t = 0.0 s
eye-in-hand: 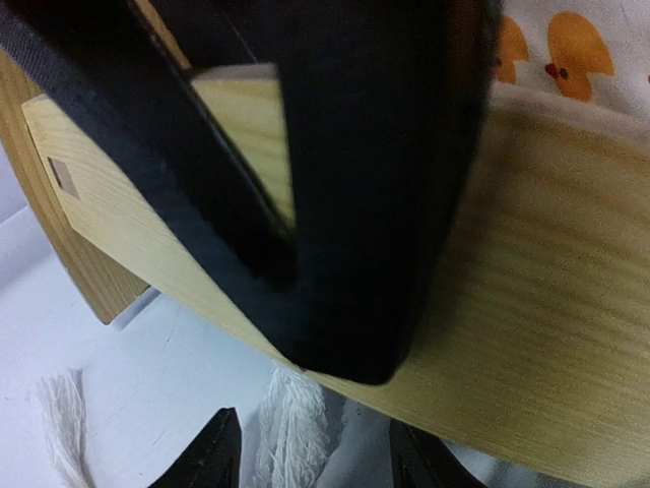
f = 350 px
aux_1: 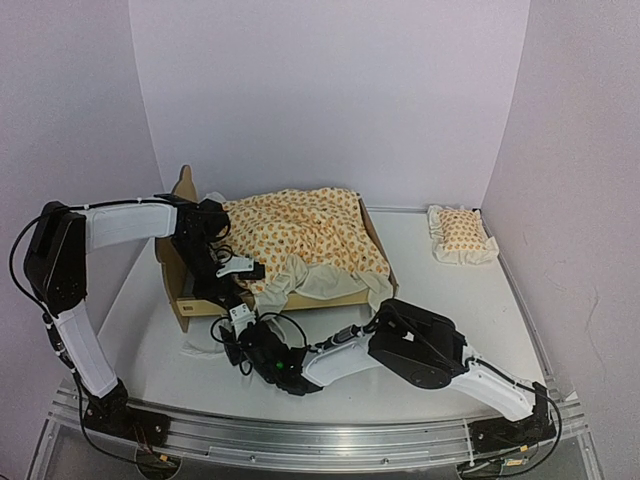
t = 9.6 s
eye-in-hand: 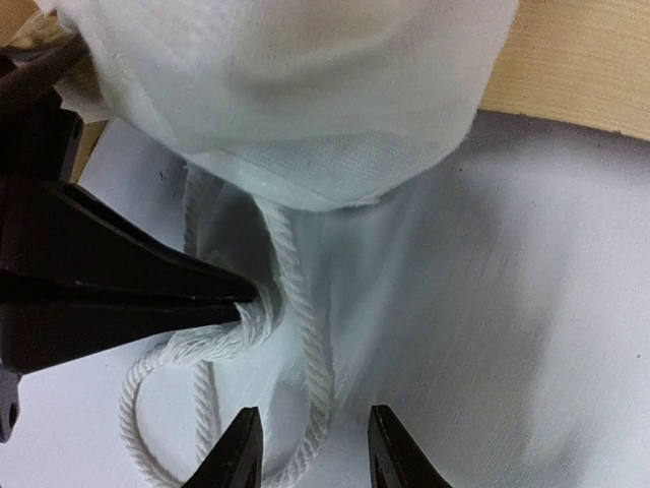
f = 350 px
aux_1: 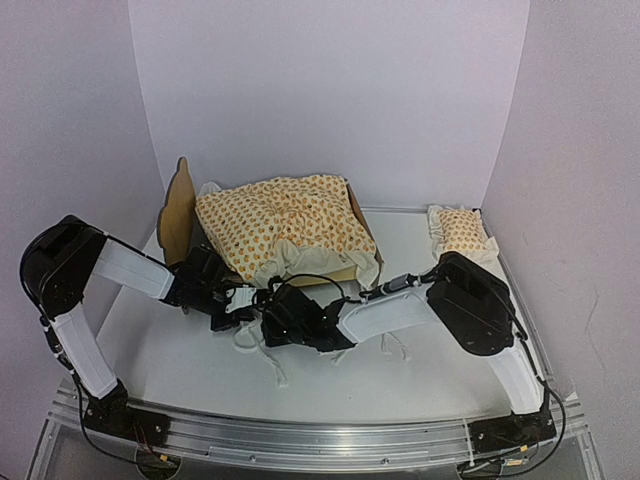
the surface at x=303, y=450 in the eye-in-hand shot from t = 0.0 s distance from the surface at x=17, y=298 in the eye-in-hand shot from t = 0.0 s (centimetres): 20.8
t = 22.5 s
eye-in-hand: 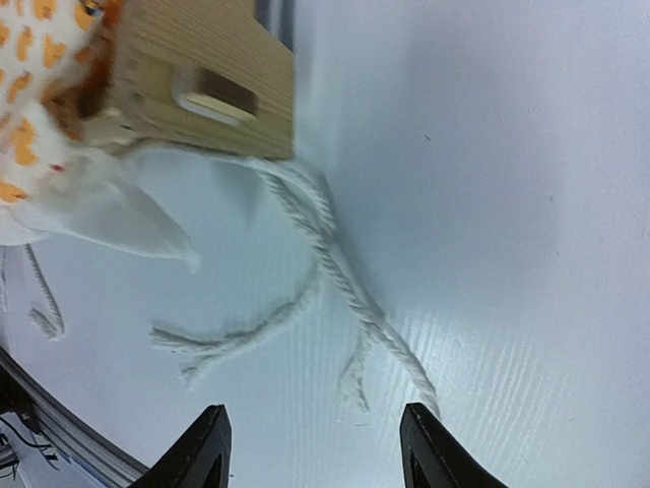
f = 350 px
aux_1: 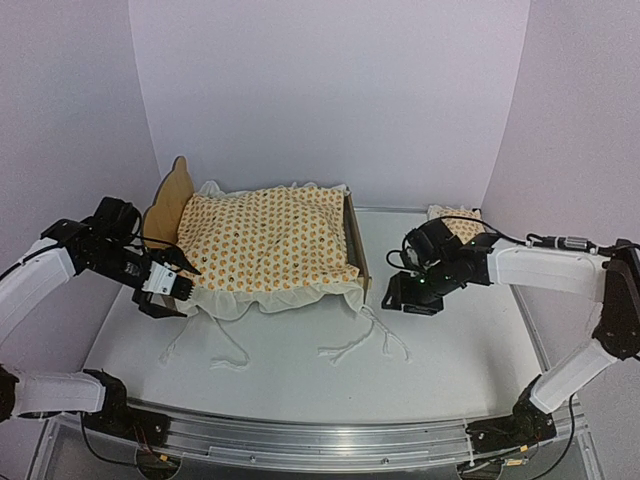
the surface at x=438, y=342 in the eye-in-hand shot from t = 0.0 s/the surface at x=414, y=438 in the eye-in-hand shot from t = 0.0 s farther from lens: surface at x=414, y=438 in the eye-in-hand shot from t = 0.0 s
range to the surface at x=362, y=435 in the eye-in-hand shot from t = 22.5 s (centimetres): 18.9
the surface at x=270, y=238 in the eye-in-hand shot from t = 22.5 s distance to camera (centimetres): 19.4
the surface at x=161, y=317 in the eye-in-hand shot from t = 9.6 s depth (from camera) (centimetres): 8.8
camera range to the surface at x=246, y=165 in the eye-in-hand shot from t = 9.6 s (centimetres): 7.2
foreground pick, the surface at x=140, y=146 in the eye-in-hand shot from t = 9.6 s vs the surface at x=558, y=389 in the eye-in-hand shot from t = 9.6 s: surface at x=558, y=389 in the eye-in-hand shot from t = 9.6 s
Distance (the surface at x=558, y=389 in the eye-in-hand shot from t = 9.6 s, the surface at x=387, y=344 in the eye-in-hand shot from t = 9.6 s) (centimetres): 5.7
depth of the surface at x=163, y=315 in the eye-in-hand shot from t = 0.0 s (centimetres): 15.4
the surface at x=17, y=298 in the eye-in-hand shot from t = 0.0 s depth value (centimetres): 17.0
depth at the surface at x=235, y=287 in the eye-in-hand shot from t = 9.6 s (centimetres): 10.6
